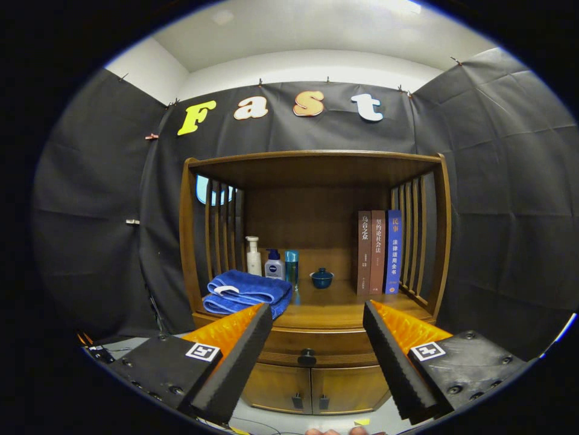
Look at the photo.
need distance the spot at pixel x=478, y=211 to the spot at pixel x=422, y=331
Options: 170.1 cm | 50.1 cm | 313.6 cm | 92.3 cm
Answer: 92.3 cm
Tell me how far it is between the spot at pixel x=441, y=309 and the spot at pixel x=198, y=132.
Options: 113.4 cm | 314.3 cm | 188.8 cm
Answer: 188.8 cm
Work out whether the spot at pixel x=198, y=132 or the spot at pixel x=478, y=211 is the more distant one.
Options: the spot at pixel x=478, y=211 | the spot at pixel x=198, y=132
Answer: the spot at pixel x=198, y=132
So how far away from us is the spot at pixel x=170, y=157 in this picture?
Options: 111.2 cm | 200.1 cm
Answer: 111.2 cm
